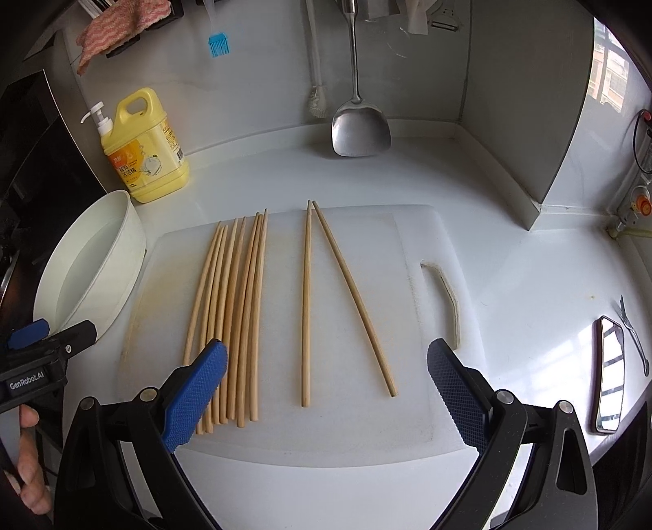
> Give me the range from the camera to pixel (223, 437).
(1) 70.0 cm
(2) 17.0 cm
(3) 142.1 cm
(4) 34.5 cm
(2)
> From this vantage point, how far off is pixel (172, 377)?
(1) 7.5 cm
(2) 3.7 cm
(1)
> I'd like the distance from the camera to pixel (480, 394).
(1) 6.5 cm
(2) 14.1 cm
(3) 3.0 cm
(1)
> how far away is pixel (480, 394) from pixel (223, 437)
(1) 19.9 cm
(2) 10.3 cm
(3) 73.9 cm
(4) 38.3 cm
(1)
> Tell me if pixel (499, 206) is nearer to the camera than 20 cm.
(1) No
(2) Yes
(1)
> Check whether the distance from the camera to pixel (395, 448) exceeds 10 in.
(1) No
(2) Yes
(1)
